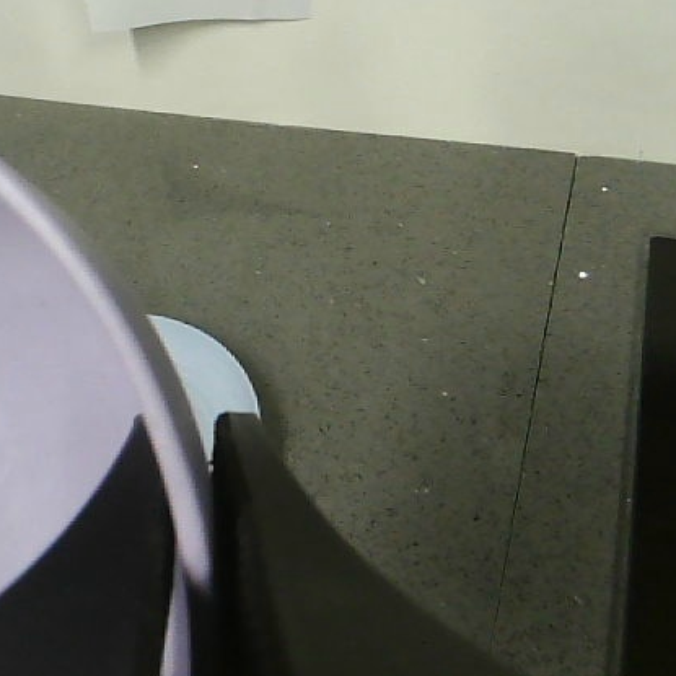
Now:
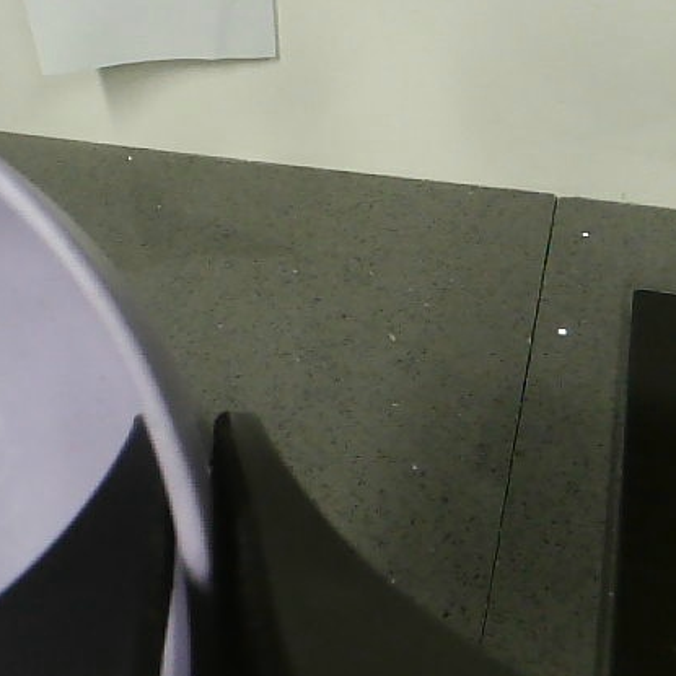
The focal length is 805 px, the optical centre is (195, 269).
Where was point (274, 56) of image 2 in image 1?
[310, 16]
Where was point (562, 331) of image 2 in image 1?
[583, 274]
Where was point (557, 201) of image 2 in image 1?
[577, 159]
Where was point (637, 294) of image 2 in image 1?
[654, 240]
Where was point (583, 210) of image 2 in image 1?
[602, 168]
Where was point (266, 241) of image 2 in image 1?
[299, 197]
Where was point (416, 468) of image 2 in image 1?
[445, 394]
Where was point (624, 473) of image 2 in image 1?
[641, 397]
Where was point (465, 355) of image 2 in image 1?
[490, 296]
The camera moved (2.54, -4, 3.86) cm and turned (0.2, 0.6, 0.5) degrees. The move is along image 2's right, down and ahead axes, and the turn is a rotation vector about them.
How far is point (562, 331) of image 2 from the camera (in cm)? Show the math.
In image 1: (583, 274)
Lens distortion: small
With the camera's turn undone = (583, 274) rotated by (-0.2, -0.6, -0.5) degrees = (573, 273)
Parallax in y = 273 − 331 = -58 px
Pixels from centre = 273 − 269 = 4 px
Depth = (focal length × move down − pixels from centre × move ahead) ÷ parallax = (805 × (-4) − 4 × 3.86) ÷ (-58) = (-3220 − 15.44) ÷ (-58) = -3235.44 ÷ (-58) = 55.8 cm
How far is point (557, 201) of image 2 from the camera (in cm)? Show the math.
In image 1: (577, 159)
Lens distortion: small
With the camera's turn undone = (577, 159) rotated by (-0.2, -0.6, -0.5) degrees = (566, 159)
Parallax in y = 159 − 201 = -42 px
Pixels from centre = 159 − 269 = -110 px
Depth = (focal length × move down − pixels from centre × move ahead) ÷ parallax = (805 × (-4) − (-110) × 3.86) ÷ (-42) = (-3220 − (-424.6)) ÷ (-42) = -2795.4 ÷ (-42) = 66.6 cm
